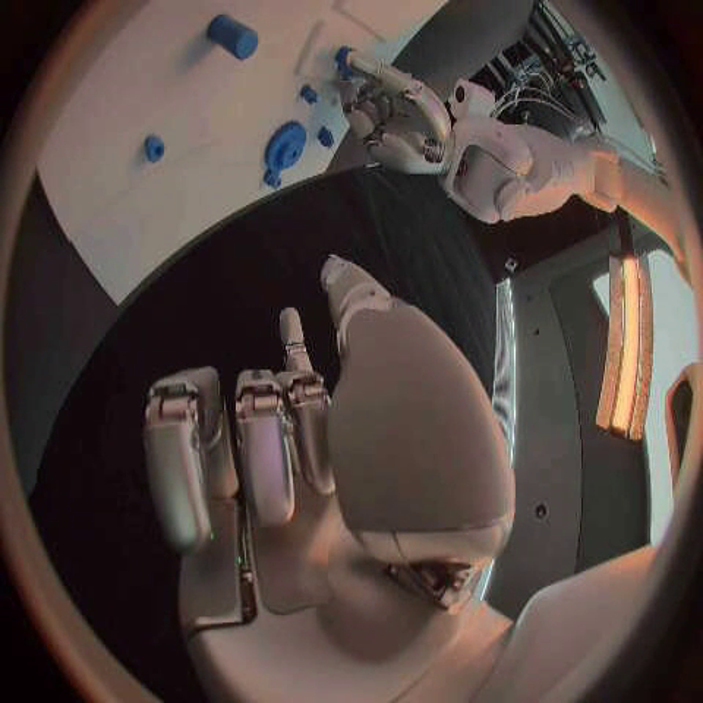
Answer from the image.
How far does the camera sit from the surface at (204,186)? Around 14.7 centimeters.
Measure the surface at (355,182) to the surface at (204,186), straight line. 96.7 centimeters
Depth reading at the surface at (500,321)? Looks like 177.9 centimeters.
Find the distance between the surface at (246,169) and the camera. It's roughly 18.0 centimeters from the lens.
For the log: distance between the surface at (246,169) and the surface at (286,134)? That's roughly 5.7 centimeters.
